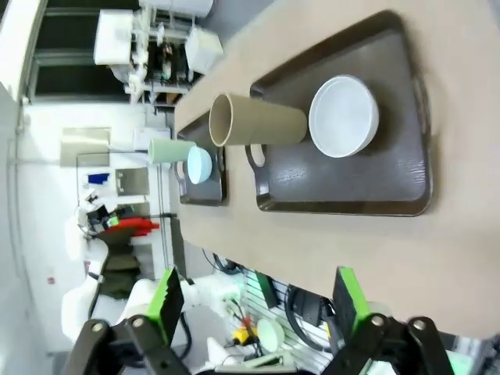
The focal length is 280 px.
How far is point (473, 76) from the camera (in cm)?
24.5
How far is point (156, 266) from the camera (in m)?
4.515
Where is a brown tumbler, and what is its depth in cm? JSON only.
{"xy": [258, 120], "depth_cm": 44.3}
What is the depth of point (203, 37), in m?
2.598
